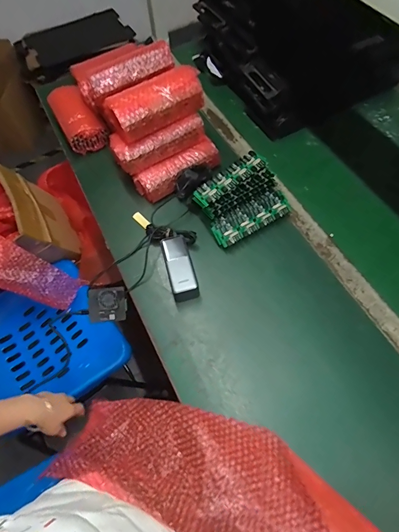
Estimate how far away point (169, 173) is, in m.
0.765
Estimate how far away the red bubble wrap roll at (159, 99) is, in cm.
73.0
